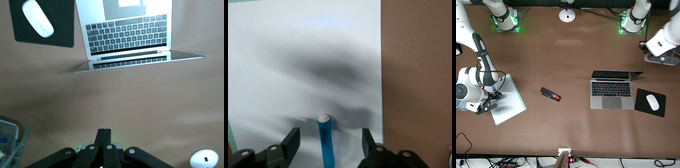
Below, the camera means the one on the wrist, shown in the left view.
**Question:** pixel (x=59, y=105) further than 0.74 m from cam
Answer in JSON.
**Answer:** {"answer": false}

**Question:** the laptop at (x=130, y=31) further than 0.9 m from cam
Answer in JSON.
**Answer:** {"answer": false}

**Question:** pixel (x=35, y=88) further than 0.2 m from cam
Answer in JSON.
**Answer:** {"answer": true}

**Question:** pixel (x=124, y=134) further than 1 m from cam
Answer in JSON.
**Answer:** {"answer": false}

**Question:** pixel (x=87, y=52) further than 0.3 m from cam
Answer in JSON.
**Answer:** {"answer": true}

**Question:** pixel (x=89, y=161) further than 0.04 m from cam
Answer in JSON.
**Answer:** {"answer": true}

